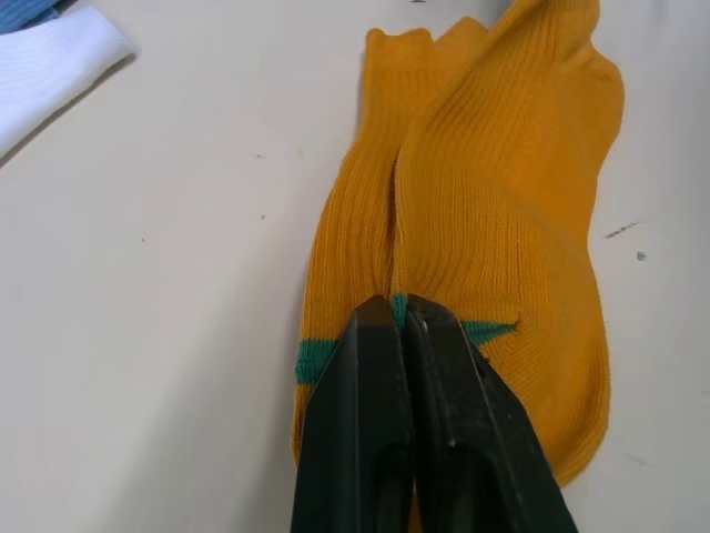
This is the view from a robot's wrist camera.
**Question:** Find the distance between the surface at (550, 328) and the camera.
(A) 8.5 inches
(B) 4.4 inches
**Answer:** (B)

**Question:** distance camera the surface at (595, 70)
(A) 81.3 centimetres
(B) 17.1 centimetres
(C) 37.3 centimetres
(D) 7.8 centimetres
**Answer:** (B)

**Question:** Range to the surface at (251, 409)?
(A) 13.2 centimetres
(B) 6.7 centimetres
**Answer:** (A)

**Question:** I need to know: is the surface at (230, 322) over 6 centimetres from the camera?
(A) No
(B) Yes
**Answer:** (B)

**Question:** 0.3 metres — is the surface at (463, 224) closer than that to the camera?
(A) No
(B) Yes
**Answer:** (B)

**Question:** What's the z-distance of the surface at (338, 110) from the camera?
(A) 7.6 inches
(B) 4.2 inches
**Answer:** (A)

